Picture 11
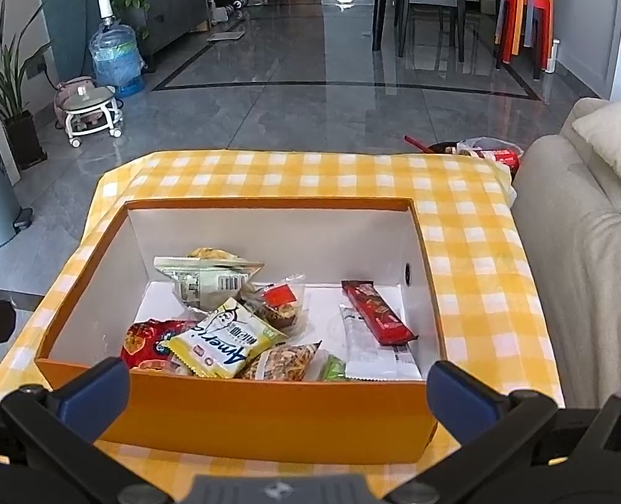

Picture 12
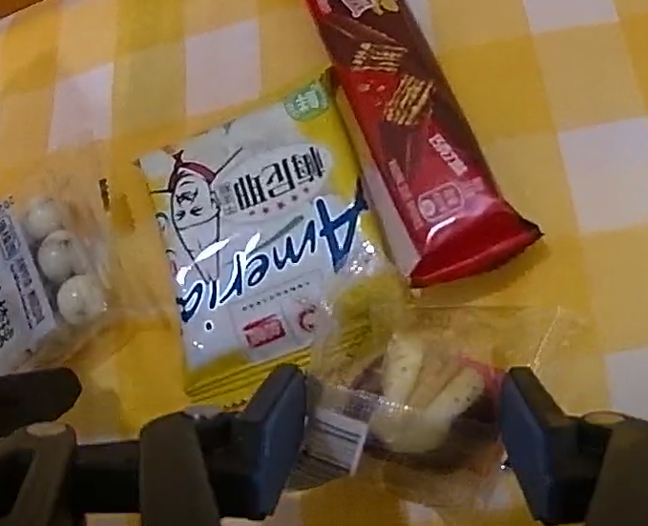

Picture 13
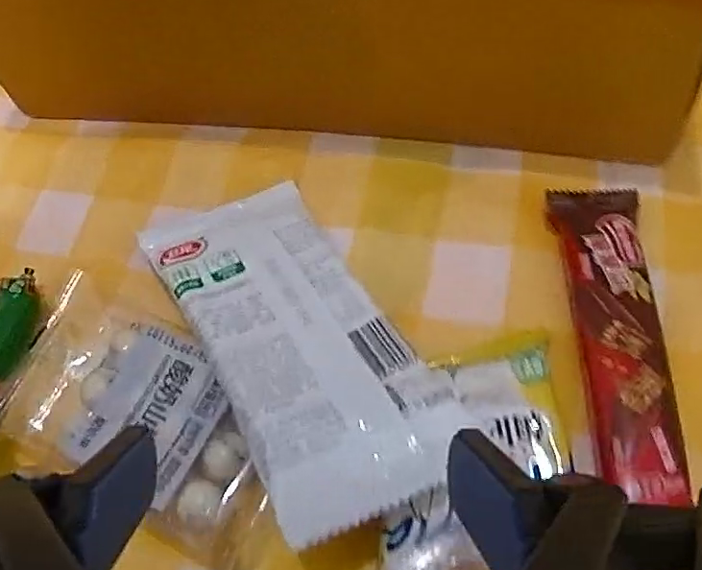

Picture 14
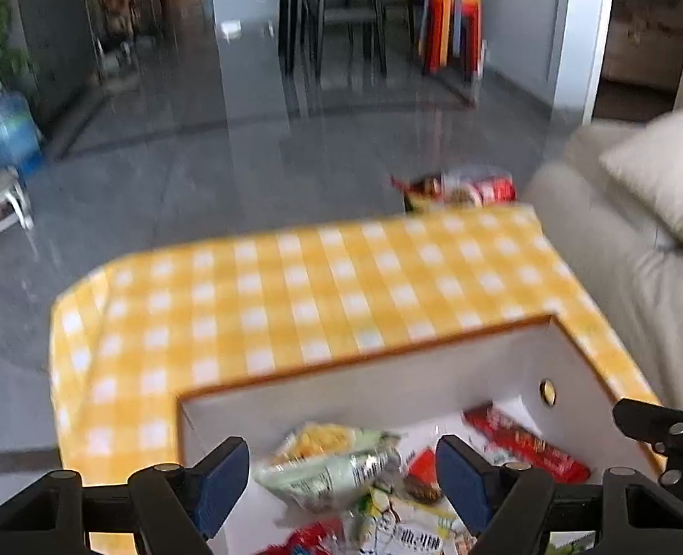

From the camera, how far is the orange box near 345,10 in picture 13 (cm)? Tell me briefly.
Close to 22.4 cm.
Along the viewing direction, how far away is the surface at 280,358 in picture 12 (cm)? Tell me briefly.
Somewhere near 18.6 cm.
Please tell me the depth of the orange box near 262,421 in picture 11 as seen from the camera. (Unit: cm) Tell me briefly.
Maybe 30.5 cm.
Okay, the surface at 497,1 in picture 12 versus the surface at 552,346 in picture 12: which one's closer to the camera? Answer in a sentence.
It looks like the surface at 552,346 in picture 12 is nearer.
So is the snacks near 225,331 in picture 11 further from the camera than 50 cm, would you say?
Nope
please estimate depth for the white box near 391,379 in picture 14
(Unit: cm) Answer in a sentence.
Its depth is about 34.5 cm.
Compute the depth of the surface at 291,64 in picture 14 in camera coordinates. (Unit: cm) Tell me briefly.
Approximately 272.4 cm.
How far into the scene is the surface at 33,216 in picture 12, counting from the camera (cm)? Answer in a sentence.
The depth is 21.7 cm.
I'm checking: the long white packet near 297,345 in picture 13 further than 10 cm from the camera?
Yep
